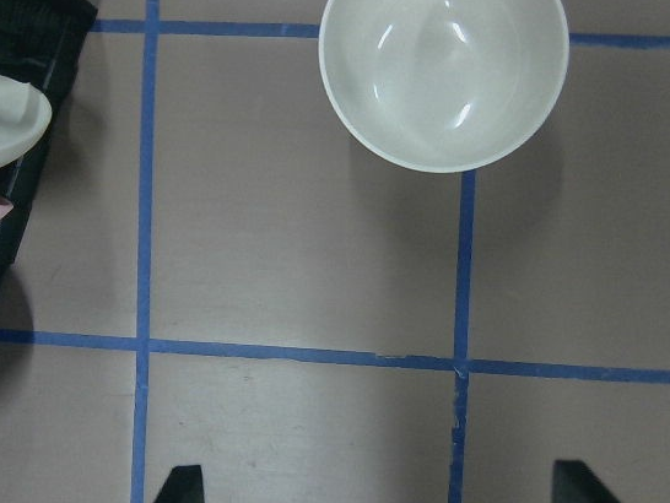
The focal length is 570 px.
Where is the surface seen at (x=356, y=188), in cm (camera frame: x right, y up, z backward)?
(1.6, 4.9, -43.8)

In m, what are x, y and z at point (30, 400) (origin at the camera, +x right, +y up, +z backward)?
(-0.242, -0.118, -0.445)

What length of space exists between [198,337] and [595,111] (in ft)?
1.143

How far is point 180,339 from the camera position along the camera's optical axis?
441 mm

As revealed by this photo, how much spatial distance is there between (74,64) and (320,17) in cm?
19.5

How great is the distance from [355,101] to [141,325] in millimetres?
237

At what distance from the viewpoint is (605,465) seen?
425 mm

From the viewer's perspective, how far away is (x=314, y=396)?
436mm

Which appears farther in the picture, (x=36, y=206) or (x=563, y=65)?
(x=36, y=206)

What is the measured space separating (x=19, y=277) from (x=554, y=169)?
0.423m

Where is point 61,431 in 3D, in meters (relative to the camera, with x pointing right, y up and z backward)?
(-0.216, -0.142, -0.443)

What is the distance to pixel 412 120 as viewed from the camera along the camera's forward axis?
16.92 inches

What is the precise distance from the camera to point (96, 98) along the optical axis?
447 mm

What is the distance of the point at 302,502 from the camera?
1.425ft

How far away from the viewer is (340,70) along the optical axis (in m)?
0.398

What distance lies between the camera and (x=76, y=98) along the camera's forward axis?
44.7cm

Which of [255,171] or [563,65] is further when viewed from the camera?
[255,171]

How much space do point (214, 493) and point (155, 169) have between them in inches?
10.13

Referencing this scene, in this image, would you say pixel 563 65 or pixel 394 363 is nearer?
pixel 563 65

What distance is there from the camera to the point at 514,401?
1.408ft

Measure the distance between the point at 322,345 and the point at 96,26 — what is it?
305mm
